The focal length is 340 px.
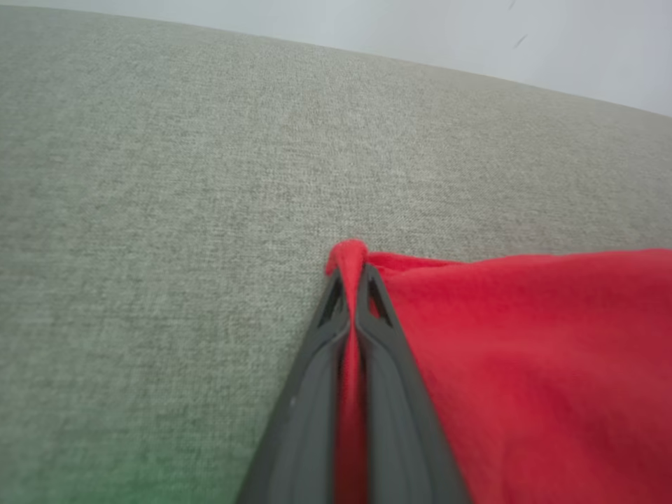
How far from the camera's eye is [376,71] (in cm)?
21.8

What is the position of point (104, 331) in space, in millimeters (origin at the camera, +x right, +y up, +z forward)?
(-57, -20, 85)

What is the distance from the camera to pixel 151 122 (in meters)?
0.138

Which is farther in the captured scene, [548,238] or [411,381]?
[548,238]

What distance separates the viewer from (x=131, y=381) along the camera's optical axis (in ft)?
0.263

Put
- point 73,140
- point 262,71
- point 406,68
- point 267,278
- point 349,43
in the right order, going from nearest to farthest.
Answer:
point 267,278, point 73,140, point 262,71, point 406,68, point 349,43

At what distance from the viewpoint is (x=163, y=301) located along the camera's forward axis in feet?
0.302

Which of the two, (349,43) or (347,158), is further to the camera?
(349,43)

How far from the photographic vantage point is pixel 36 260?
9.3cm

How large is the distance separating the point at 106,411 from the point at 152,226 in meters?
0.053

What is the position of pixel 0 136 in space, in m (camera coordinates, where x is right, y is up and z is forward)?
(-0.122, 0.042, 0.119)

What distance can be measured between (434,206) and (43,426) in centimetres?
13.1

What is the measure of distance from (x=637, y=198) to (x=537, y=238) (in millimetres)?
88

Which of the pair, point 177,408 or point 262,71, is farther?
point 262,71

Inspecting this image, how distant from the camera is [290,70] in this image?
0.637 ft

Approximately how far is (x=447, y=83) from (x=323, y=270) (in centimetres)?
18.7

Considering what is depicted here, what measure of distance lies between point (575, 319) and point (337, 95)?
0.490ft

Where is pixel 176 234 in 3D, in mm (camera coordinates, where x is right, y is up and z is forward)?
(-49, 5, 105)

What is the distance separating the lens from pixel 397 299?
10.3 centimetres

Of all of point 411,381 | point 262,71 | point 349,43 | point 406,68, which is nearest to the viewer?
point 411,381

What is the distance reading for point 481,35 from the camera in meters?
0.402

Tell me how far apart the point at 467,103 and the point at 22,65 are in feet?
0.770

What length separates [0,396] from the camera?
7.3cm
